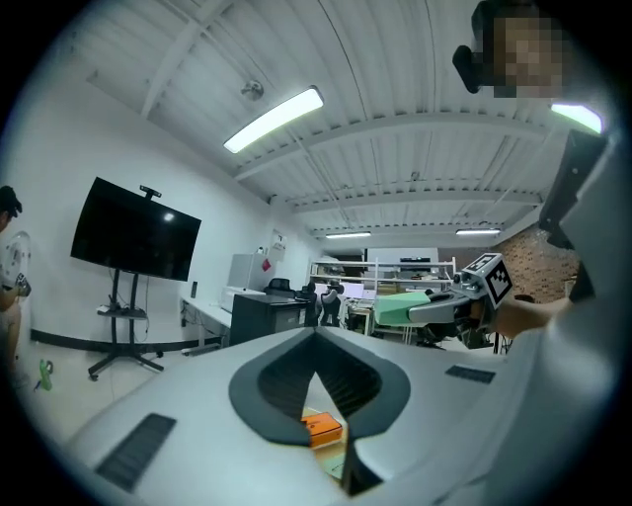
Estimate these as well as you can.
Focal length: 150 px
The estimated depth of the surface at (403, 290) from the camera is 608 centimetres.
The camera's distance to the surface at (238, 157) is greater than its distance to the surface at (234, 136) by 141 centimetres.
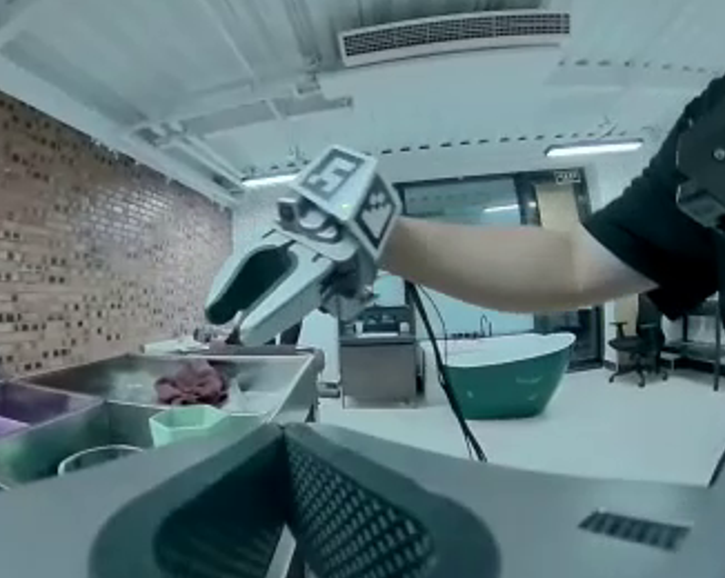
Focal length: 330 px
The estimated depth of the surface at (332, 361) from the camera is 710 centimetres.
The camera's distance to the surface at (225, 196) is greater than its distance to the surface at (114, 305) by 316 centimetres.
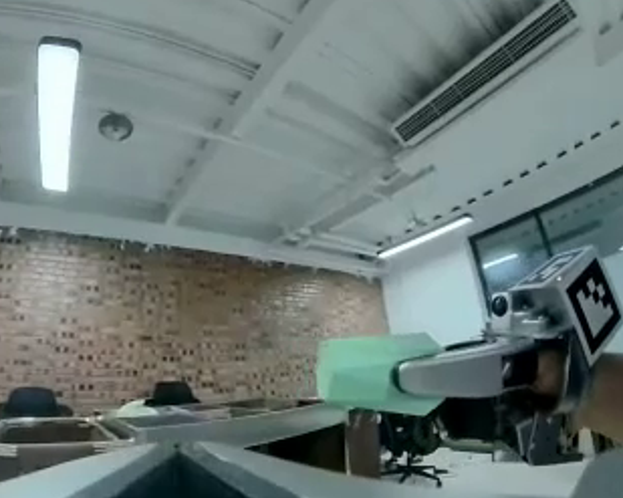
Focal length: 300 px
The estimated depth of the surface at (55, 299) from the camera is 311 centimetres.
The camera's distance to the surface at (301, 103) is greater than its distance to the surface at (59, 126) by 182 centimetres.
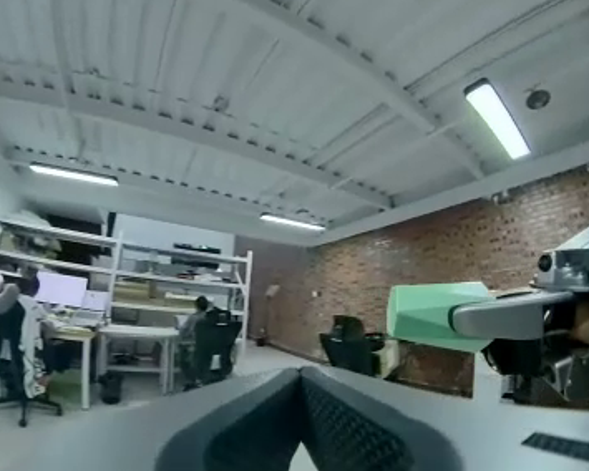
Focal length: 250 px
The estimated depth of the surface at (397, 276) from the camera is 617 centimetres.
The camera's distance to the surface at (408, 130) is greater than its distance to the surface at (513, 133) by 143 centimetres.
